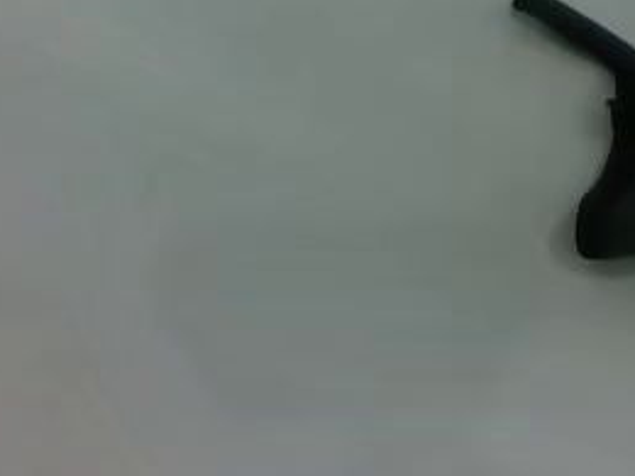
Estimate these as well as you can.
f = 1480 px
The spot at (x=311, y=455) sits 37 cm from the camera.
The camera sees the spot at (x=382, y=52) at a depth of 47 cm.
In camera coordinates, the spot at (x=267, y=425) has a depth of 38 cm.
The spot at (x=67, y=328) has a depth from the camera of 39 cm.
